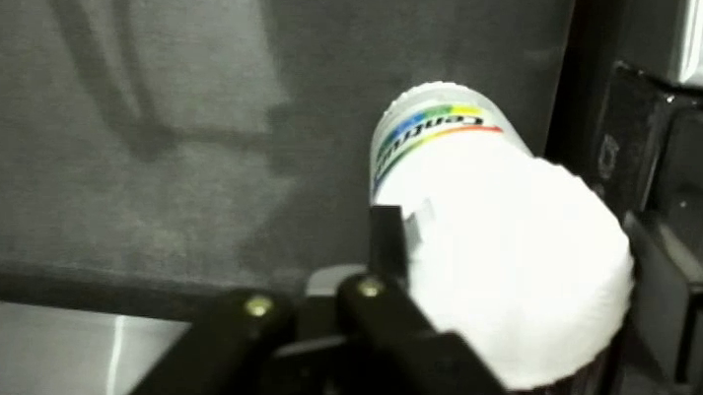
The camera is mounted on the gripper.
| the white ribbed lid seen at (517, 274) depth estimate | 16 centimetres |
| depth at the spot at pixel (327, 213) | 29 centimetres |
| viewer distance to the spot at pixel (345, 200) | 29 centimetres |
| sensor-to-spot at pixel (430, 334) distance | 10 centimetres |
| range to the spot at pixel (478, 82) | 27 centimetres |
